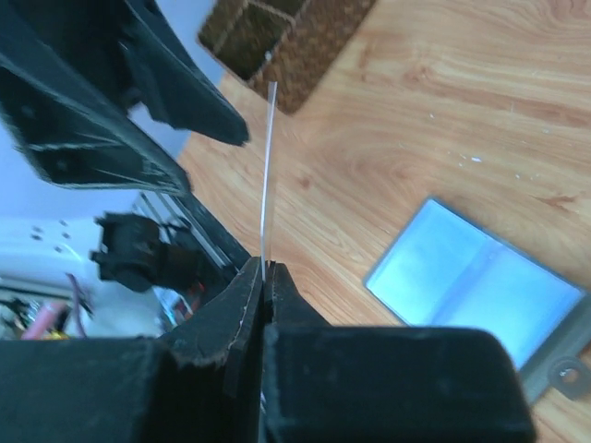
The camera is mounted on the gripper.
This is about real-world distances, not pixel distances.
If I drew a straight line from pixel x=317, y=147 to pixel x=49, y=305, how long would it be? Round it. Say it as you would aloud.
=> seventy-three centimetres
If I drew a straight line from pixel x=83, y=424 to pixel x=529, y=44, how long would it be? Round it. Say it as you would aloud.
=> forty-two centimetres
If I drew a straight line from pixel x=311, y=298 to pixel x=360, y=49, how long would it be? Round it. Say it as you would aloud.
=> thirty-one centimetres
